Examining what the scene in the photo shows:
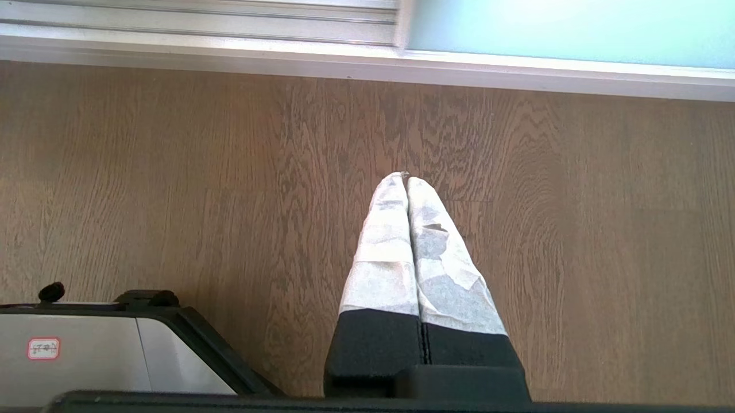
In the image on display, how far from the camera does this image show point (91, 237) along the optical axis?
65.5cm

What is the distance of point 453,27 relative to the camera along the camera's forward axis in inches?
22.39

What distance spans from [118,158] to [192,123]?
5.78 inches

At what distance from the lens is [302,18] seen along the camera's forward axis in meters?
0.64

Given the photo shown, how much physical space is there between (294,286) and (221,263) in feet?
0.45

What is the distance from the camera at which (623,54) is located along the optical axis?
0.61 m

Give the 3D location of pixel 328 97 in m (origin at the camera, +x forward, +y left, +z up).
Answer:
(0.700, 0.077, 0.209)

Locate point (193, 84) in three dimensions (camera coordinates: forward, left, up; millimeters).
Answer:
(697, 332, 234)

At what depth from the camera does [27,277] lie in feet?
2.11

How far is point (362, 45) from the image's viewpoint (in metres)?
0.64

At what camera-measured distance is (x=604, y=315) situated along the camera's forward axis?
0.67 metres

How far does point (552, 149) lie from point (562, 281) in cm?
24.5

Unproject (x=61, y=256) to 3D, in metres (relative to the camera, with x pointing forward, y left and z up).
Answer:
(0.650, 0.545, -0.085)

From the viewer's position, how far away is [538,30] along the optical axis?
55.5 centimetres

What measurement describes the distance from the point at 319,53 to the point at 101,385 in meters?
0.56

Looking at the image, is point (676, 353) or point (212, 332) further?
point (676, 353)

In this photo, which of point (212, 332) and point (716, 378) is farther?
point (716, 378)

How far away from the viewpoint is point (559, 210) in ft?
2.24

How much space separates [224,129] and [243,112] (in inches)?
1.84

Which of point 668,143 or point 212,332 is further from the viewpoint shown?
point 668,143

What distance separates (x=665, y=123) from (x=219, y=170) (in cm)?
85.4
